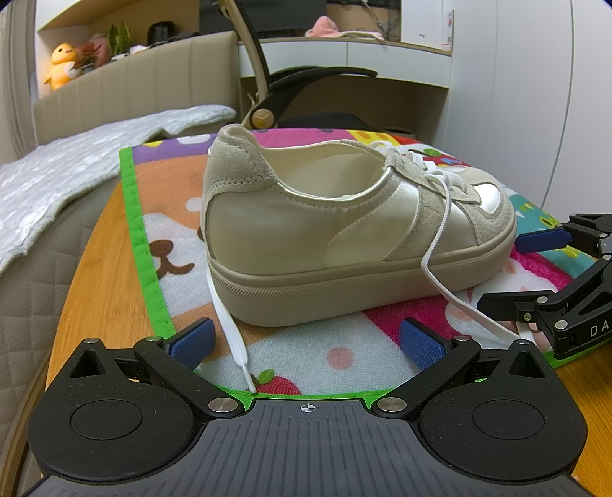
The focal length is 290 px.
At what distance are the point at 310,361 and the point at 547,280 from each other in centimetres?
21.1

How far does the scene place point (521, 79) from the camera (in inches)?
19.22

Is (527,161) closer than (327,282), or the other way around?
(327,282)

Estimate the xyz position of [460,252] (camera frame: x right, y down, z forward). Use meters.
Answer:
(0.090, 0.001, 0.151)

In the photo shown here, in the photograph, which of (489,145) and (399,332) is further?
(489,145)

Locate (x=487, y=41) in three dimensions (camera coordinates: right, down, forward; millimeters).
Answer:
(581, -687, 588)

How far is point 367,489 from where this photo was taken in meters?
0.038

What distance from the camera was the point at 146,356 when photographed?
0.077 m

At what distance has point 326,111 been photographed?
138.1 cm

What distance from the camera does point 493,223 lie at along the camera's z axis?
0.153 meters

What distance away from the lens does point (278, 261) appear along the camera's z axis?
0.440ft

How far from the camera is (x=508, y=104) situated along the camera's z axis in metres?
0.584

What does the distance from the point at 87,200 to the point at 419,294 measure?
0.519m

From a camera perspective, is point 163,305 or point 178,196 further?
point 178,196

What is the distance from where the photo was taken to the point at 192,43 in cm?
83.8

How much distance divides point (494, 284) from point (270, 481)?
199 mm

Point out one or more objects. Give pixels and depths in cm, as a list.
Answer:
- wooden table [95,249]: 20.3 cm
- beige sneaker [344,229]: 13.2 cm
- colourful mat [306,355]: 14.0 cm

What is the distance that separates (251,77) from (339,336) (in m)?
1.216
